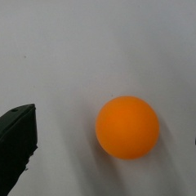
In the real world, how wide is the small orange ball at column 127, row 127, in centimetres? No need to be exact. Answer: 4 cm
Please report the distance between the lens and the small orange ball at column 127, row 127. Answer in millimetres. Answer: 102 mm
